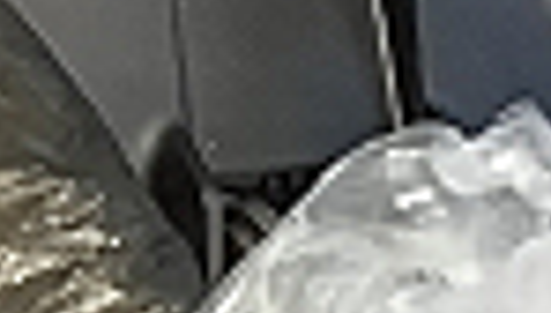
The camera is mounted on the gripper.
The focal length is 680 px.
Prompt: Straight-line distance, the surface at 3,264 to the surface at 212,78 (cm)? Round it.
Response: 36

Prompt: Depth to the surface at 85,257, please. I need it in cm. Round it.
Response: 13

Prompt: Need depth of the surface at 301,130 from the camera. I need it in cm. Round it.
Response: 51

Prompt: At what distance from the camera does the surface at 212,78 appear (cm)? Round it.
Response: 48

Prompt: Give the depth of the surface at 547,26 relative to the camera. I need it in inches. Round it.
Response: 23

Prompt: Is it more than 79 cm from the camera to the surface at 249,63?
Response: No.

